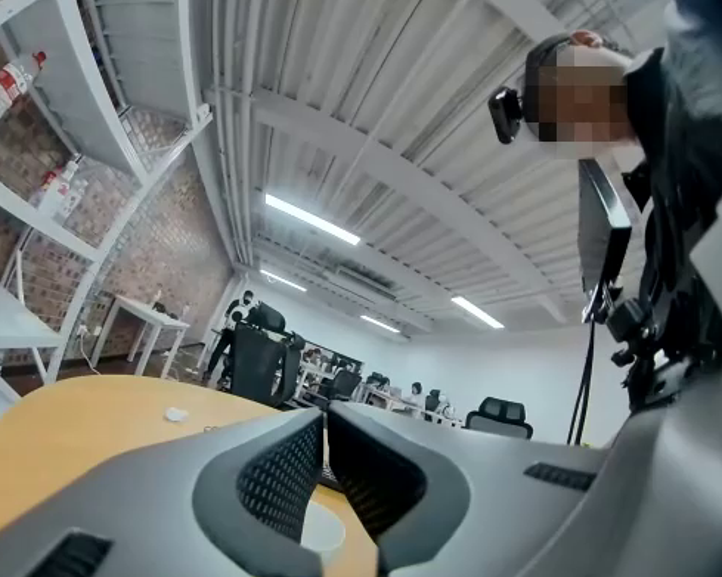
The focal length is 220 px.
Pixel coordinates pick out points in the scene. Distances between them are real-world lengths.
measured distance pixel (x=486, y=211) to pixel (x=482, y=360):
2.8 metres.
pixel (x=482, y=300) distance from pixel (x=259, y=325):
3.7 metres.
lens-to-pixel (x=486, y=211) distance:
2.2 metres.
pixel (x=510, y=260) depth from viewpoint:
2.4 metres.
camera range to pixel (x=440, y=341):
4.6 metres.
